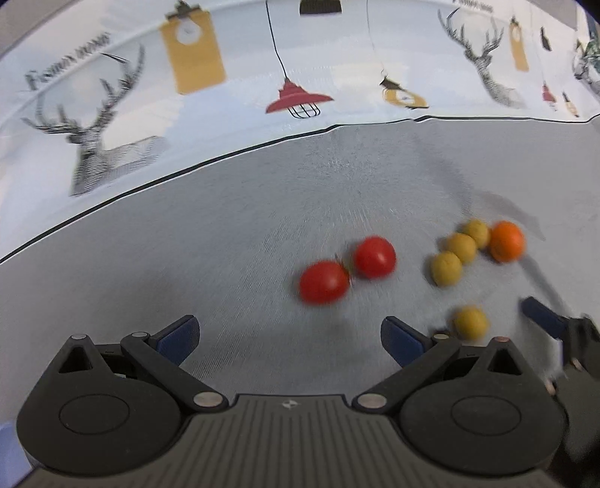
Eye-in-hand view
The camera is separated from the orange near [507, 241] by 185 millimetres.
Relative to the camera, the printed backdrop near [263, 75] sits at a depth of 283 millimetres.
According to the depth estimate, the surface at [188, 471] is 36 millimetres from the camera.
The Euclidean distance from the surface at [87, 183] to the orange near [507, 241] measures 410 millimetres.
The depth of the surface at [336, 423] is 53 millimetres.
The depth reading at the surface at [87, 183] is 234 millimetres.
